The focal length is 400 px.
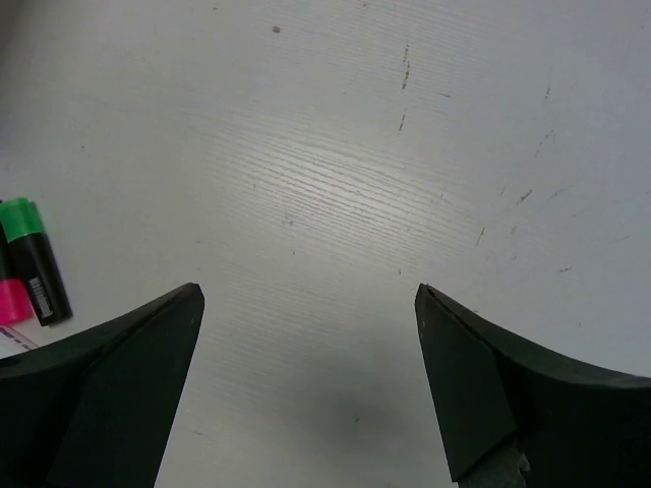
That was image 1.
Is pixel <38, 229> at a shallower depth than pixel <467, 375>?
no

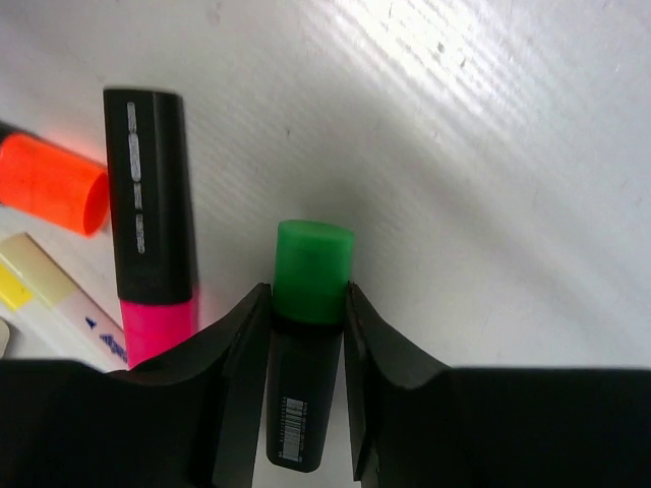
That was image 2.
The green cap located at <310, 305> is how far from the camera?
0.133 m

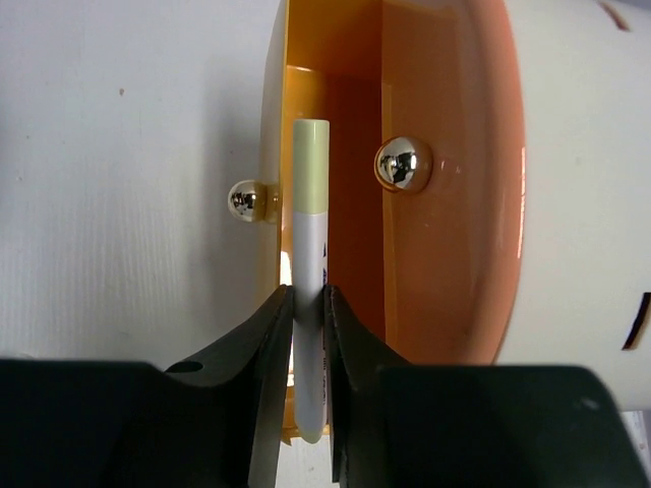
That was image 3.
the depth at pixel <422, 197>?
0.154 m

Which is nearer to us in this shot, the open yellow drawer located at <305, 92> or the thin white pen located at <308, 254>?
the thin white pen

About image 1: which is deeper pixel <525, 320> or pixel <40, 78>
pixel <40, 78>

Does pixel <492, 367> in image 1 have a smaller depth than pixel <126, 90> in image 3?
yes

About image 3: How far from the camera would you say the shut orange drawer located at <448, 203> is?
0.139 m

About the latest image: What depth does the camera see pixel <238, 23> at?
0.366 m

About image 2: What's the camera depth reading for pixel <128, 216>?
0.133 m

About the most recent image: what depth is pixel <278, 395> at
0.099 m

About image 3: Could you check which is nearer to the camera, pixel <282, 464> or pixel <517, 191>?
pixel <517, 191>

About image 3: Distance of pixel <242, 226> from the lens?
0.344 m

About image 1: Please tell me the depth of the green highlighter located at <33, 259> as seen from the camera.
0.314 m

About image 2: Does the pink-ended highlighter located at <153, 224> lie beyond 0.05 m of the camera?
yes

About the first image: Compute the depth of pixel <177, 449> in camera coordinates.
0.309 m

